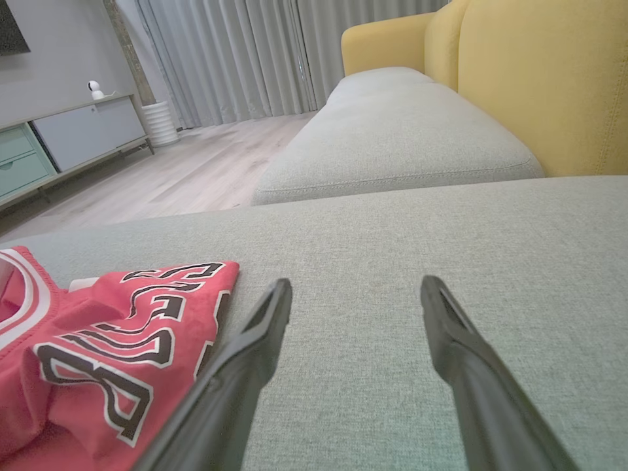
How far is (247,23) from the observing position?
128.91 inches

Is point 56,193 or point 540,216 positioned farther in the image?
point 56,193

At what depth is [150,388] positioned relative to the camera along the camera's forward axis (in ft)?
0.530

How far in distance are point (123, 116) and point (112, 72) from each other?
63.1cm

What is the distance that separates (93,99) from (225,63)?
1.336m

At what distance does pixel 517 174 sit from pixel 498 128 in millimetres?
171

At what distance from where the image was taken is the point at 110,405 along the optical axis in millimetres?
155

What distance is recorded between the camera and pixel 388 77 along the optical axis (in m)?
1.729

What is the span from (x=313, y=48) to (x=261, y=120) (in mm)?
870

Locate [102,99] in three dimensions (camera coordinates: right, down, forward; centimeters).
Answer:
(-148.7, -95.9, 250.0)

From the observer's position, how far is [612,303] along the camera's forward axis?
17.5 centimetres

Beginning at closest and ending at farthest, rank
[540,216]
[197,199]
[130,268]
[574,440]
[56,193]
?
[574,440]
[540,216]
[130,268]
[197,199]
[56,193]

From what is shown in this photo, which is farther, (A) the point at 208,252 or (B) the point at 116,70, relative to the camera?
(B) the point at 116,70

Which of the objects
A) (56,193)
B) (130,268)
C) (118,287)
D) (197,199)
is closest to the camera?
(118,287)

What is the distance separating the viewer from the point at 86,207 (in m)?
1.968

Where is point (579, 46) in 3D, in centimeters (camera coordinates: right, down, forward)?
(40.6, -29.2, 46.0)

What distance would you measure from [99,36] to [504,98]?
333.1 cm

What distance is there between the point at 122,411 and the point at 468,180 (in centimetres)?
54.9

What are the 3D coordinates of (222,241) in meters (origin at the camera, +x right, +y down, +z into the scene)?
(-0.094, 0.007, 0.349)

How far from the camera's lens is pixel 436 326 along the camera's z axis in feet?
0.276

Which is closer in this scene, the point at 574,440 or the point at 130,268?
the point at 574,440

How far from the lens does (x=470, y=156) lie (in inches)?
21.49

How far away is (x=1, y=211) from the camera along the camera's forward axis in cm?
212.8
